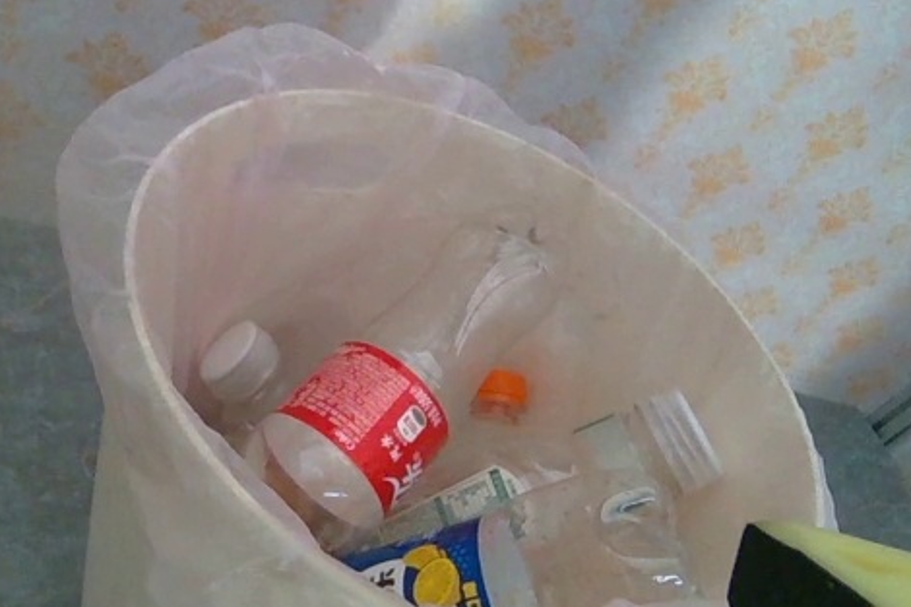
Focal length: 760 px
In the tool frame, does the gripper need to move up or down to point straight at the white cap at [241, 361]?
The gripper should go down.
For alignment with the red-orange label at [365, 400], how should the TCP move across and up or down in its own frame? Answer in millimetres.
You'd move 4 mm right and 96 mm down.
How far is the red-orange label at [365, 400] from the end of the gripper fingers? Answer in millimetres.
Something like 199 mm.
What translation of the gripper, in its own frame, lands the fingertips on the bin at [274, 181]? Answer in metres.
It's 0.038 m left, 0.039 m down and 0.264 m forward in the gripper's frame.
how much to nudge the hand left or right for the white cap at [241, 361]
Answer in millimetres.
It comes to 57 mm left.
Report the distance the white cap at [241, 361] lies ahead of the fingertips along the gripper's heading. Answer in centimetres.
25.3 cm along the approach axis.
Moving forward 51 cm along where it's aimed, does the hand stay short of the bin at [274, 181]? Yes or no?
No
